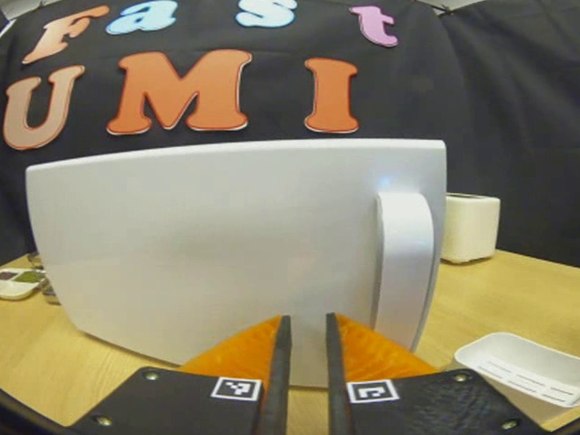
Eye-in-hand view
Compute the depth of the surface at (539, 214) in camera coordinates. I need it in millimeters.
Close to 592 millimeters.
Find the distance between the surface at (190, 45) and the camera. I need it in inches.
27.2 inches from the camera.
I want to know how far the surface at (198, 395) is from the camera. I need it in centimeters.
That's 6.6 centimeters.
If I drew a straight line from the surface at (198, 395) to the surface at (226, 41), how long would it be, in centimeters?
That's roughly 94.1 centimeters.
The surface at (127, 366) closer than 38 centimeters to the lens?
yes
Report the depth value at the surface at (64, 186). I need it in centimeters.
It's 16.0 centimeters away.
